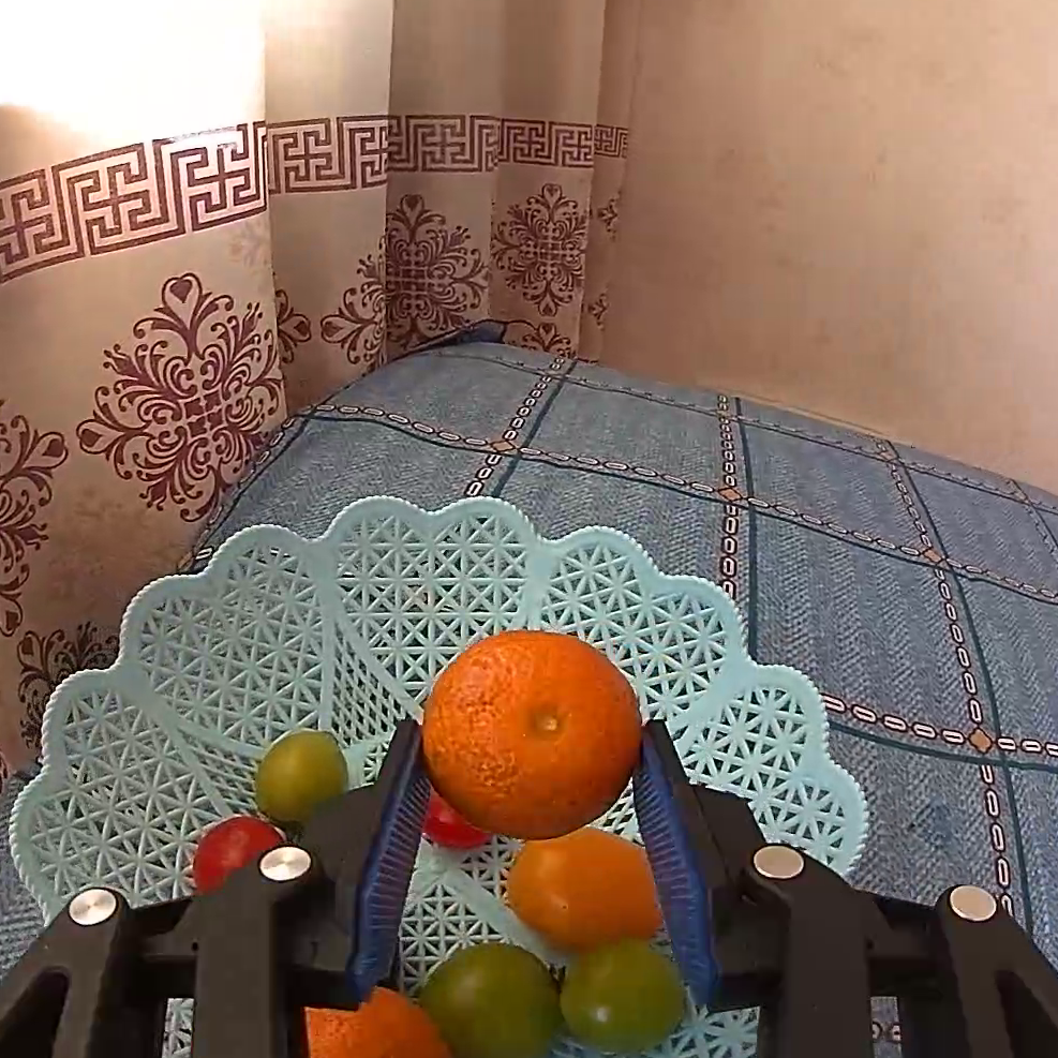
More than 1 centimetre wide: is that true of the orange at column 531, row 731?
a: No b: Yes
b
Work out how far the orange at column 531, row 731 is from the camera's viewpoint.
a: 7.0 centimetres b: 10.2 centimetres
b
